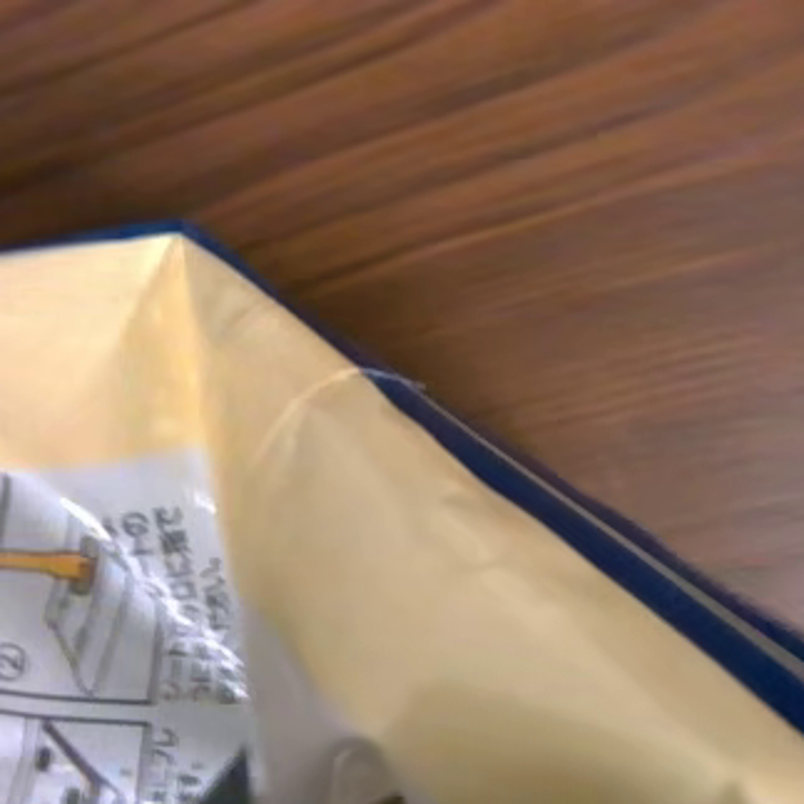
How far do I need to slide sideways to line up with the packet? No need to be exact.
27 millimetres to the left
What's the approach-axis offset to the packet from the fingertips? No need to be exact.
12 millimetres
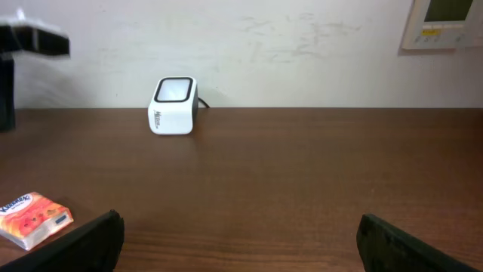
How far do I need to slide sideways to line up with the orange box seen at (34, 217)? No need to be exact.
243 millimetres to the left
What's the approach-axis offset to the orange box from the fingertips? No need to be exact.
146 millimetres
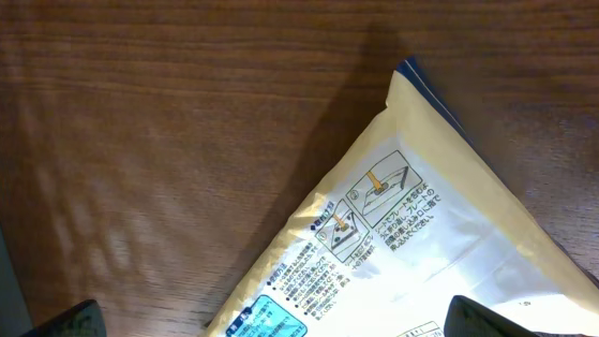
How far do I need to slide sideways to line up with the bag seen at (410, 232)? No need to be exact.
53 millimetres to the right
What's the approach-axis offset to the bag from the fingertips? No need to be exact.
45 millimetres
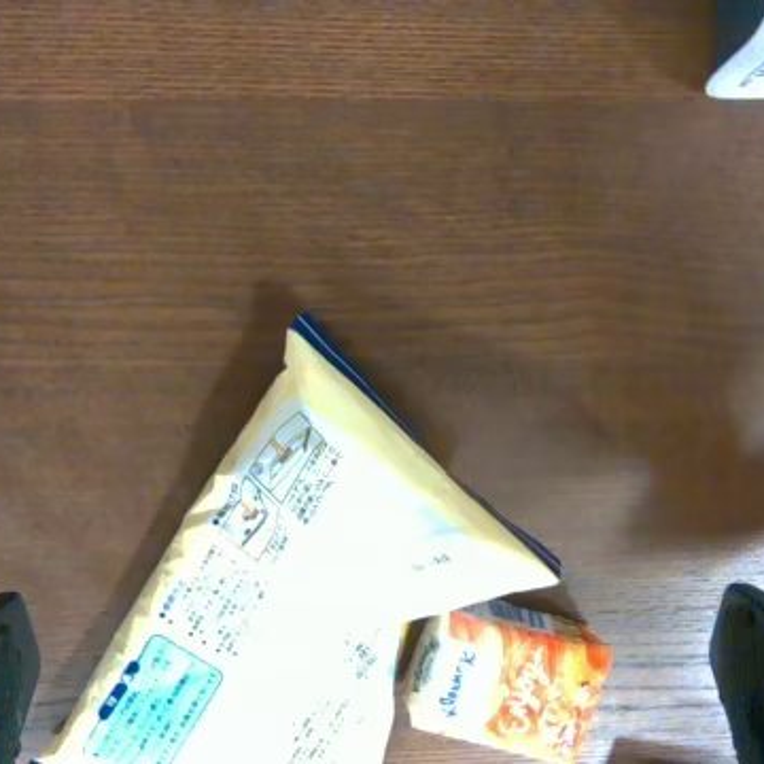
How far do I need to slide sideways to line up with the orange carton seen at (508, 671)? No need to be exact.
53 millimetres to the right
What's the approach-axis offset to the orange carton from the fingertips? No need to be exact.
128 millimetres
